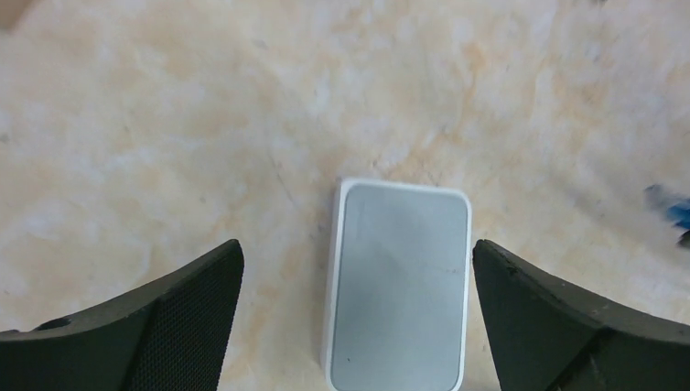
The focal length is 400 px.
Estimate how far point (398, 36) lies from point (187, 55) in the physical scene. Report lengths in centimeters. Leave out the unit. -> 11.7
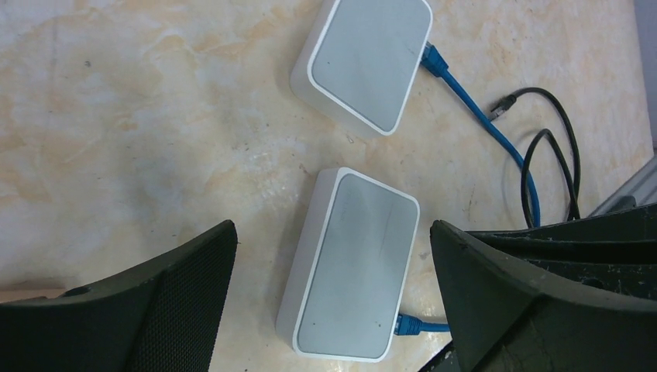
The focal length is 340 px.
Estimate how far point (552, 63) lies from point (383, 18) in the physical scene. Report lengths in centimeters. Leave out the unit. -> 26.7
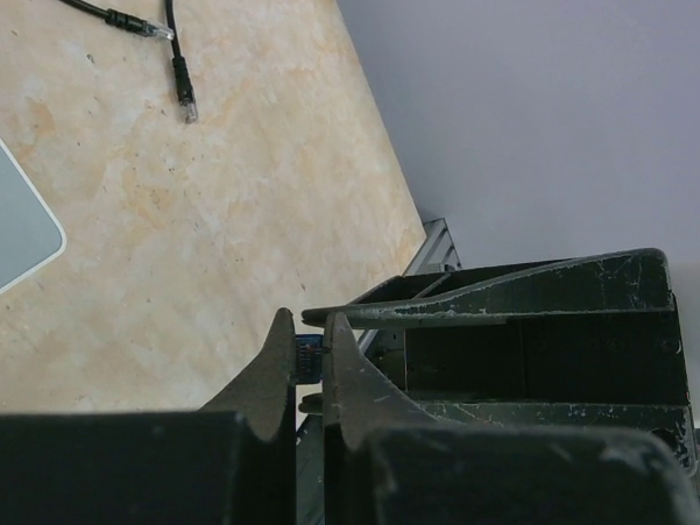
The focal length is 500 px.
Estimate how far point (428, 215) lies from point (138, 106) in the physical scene. Report lengths in centimeters. Leave out the unit. -> 49.3
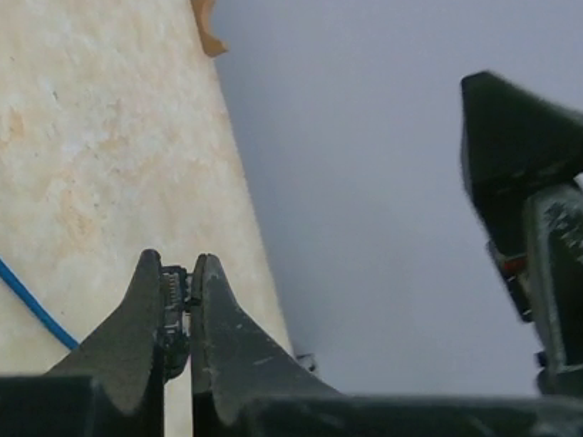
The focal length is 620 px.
Estimate how far point (416, 116) lies from point (421, 402) in the physical scene. Report lengths in centimeters. Leave out the unit. -> 75.8
